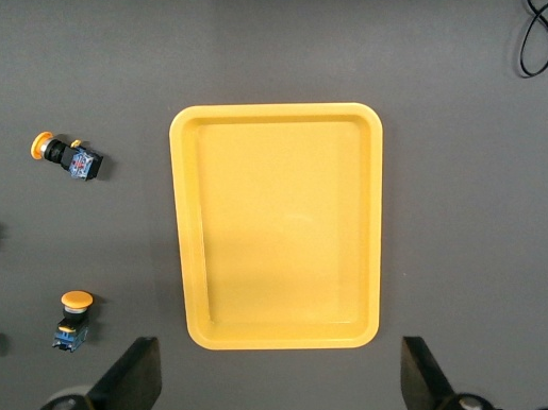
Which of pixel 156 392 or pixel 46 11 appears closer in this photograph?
pixel 156 392

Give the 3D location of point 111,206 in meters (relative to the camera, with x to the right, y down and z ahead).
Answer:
(-0.225, 0.002, 0.584)

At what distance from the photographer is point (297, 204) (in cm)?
55.9

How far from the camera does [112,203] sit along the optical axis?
1.912 feet

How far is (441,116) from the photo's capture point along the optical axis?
52.1 cm

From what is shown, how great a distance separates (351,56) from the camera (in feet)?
1.688

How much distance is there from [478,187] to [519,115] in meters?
0.106

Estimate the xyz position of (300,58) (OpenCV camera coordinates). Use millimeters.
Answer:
(34, -185, 520)

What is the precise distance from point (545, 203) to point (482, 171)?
10.0 cm

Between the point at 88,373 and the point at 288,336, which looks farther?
the point at 88,373

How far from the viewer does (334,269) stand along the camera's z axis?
1.888 feet

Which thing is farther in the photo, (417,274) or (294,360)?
(294,360)

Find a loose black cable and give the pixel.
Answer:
(537, 14)

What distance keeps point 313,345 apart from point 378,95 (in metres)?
0.354

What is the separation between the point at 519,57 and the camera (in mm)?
497

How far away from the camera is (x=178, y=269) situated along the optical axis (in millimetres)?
596

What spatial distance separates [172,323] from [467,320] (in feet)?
1.416

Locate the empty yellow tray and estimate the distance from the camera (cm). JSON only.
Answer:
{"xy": [276, 226], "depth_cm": 56.8}

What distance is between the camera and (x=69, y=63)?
1.791ft
